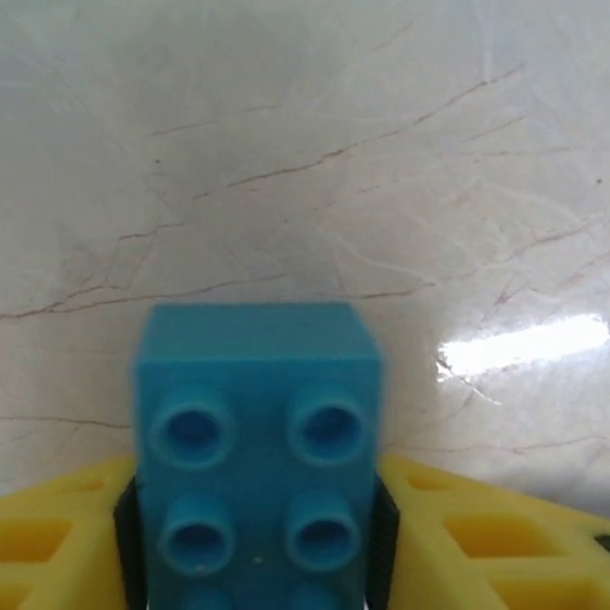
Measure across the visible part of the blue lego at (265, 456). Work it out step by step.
True size ≈ 3.0 cm
Endpoints: (138, 456), (374, 456)
Size in pixels = 374 − 138 = 236 px
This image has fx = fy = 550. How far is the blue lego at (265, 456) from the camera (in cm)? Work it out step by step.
Depth = focal length × true size ÷ size in pixels = 550 × 3.0 ÷ 236 = 7.0 cm
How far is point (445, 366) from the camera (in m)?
0.089
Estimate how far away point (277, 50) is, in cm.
7.4
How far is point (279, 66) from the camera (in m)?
0.074
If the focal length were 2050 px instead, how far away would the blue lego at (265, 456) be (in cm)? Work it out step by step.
Depth = focal length × true size ÷ size in pixels = 2050 × 3.0 ÷ 236 = 26.1 cm
